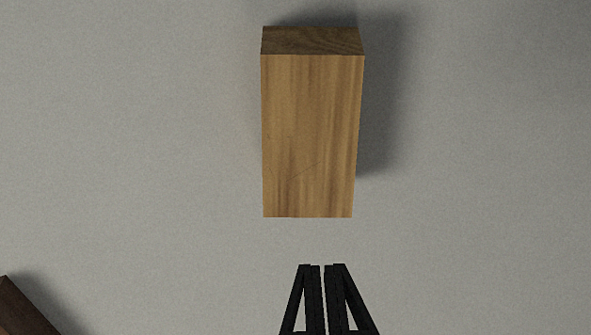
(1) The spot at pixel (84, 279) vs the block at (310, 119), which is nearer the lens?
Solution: The block at (310, 119).
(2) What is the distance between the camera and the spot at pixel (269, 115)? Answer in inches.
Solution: 7.5 inches.
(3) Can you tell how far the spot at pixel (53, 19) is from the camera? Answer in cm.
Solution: 19.6 centimetres.
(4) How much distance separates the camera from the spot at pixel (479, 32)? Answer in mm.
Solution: 200 millimetres.
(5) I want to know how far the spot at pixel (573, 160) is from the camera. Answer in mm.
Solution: 228 millimetres.
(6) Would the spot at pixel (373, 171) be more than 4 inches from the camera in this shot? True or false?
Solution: True.
